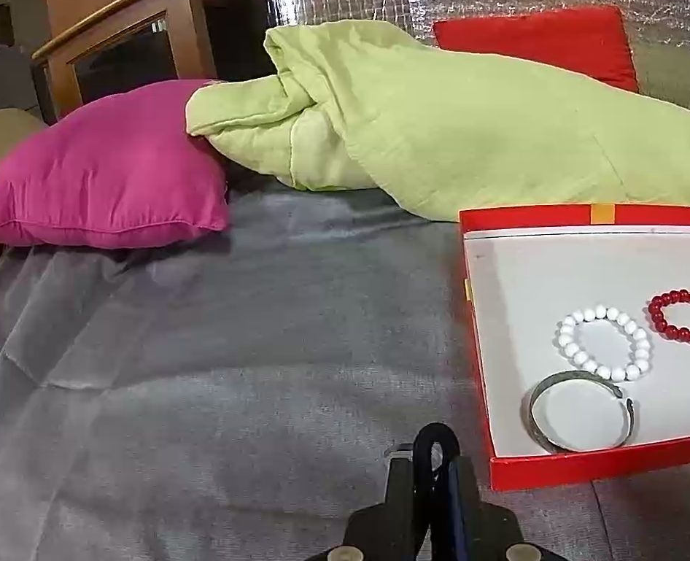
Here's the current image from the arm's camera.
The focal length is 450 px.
Operator: Is the green quilt near (498, 133) nearer to the camera than the red cushion near (542, 41), or the other way round?
A) the green quilt
B) the red cushion
Robot: A
Operator: Say the depth of the red box near (600, 466).
A) 0.309 m
B) 0.057 m
C) 0.100 m
D) 0.176 m
Robot: D
Operator: How far away does the magenta cushion near (103, 169) sit from the point where this was shot?
A) 0.473 m
B) 1.630 m
C) 0.878 m
Robot: A
Operator: How far are the grey bedspread near (168, 410) and the magenta cushion near (103, 169) from each other?
A) 0.329 m
B) 0.197 m
Robot: A
Operator: What's the depth of the grey bedspread near (168, 410) in this frame?
A) 0.301 m
B) 0.596 m
C) 0.152 m
D) 0.077 m
Robot: A
Operator: How far would I have to move to get from the green quilt near (498, 133) to the red cushion near (542, 41) in a straight line?
A) 0.571 m
B) 0.336 m
Robot: A
